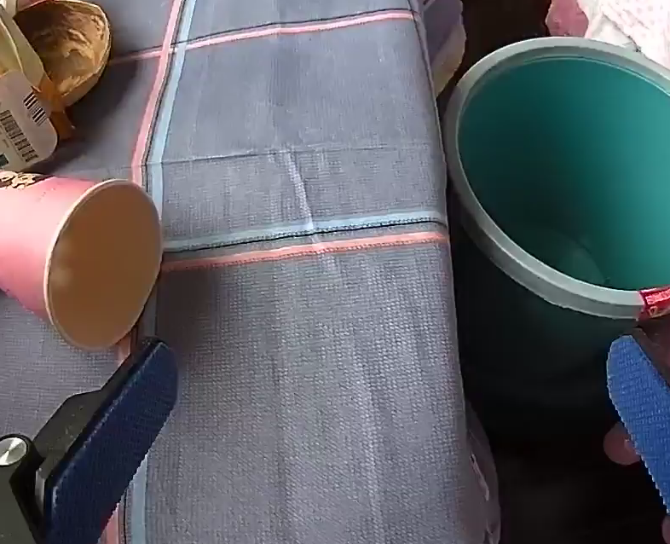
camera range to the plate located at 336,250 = no plate visible
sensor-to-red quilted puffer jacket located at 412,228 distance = not found
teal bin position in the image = 596,173
